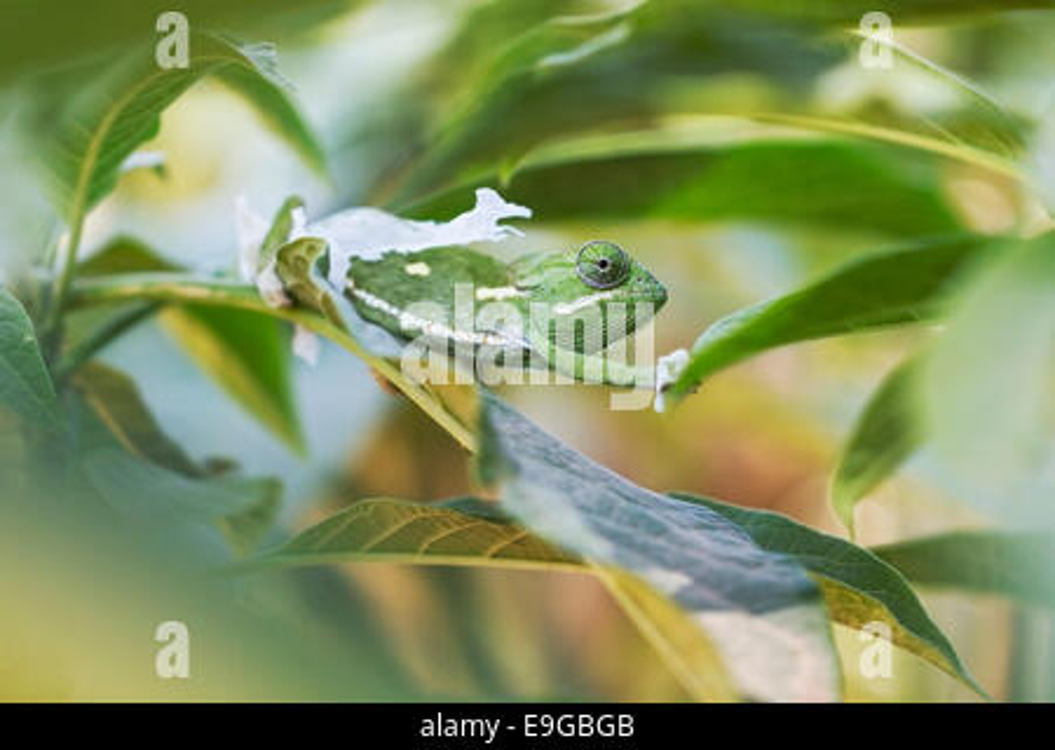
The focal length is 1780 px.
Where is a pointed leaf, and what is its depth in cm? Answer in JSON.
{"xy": [669, 558], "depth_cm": 29.3}
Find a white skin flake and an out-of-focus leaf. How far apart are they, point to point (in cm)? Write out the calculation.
White skin flake: at (366, 242), depth ~ 37.4 cm
Out-of-focus leaf: at (720, 179), depth ~ 45.7 cm
Gap in the image plane ~ 8.6 cm
Depth gap = 45.7 - 37.4 = 8.3 cm
Total distance = sqrt(gap in the image plane**2 + depth gap**2) = sqrt(8.6**2 + 8.3**2) = 12.0 cm
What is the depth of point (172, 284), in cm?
39.6
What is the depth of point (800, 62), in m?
0.438
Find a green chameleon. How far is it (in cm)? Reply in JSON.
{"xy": [521, 296], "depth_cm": 37.1}
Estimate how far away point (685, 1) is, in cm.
39.5
